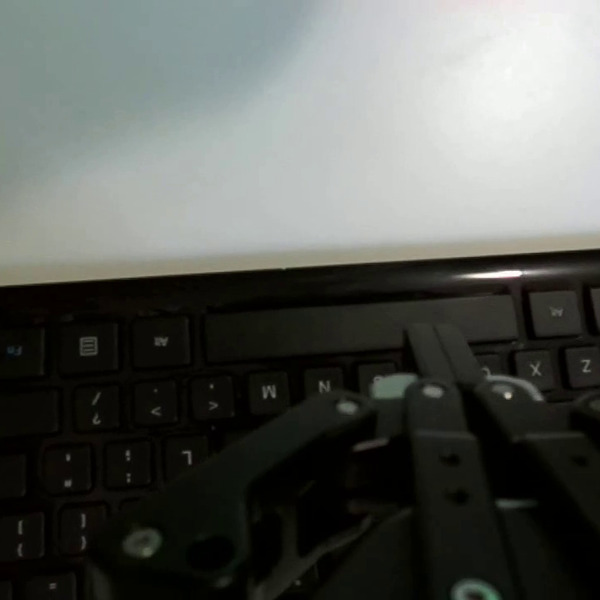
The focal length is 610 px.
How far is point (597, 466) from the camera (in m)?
0.096
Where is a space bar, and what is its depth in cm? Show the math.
Pixel: (358, 327)
Edge pixels: (205, 339), (515, 315)
Size in pixels = sqrt((515 - 205)**2 + (339 - 315)**2) = 311 px
Physical size ~ 11.2 cm
Depth = focal length * physical size / size in pixels = 610 * 11.2 / 311 = 22.0 cm
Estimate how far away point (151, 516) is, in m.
0.090
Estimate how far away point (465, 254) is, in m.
0.242
